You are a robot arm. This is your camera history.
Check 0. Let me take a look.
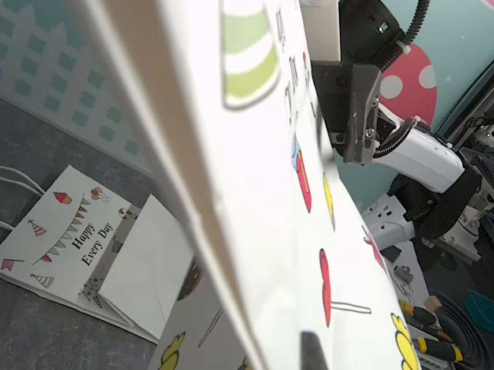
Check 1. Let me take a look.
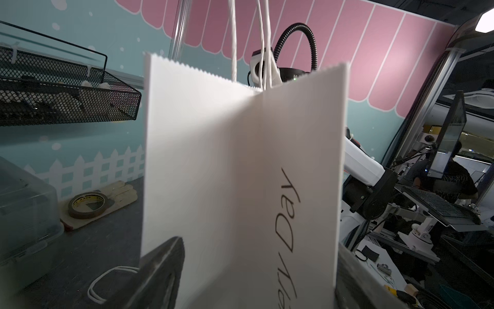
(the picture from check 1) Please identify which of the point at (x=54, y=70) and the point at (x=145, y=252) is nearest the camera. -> The point at (x=145, y=252).
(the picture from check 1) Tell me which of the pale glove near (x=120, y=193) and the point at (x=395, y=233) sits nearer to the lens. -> The pale glove near (x=120, y=193).
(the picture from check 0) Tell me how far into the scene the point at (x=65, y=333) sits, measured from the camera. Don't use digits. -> Fifty-four centimetres.
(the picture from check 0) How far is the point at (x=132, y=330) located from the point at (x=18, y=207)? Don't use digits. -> Twenty-five centimetres.
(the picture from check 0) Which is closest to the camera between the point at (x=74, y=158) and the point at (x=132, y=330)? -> The point at (x=132, y=330).
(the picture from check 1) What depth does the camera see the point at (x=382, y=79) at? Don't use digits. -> Sixty-four centimetres.
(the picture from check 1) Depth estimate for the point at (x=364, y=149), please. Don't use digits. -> Sixty-nine centimetres.
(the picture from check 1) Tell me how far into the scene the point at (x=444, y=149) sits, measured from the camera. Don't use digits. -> Forty-nine centimetres.
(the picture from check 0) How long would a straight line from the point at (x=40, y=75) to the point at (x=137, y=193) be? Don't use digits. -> Thirty-one centimetres.
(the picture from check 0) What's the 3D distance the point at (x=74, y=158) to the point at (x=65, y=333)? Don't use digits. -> Thirty-two centimetres.
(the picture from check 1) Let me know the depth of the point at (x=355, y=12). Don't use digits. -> Sixty-two centimetres.
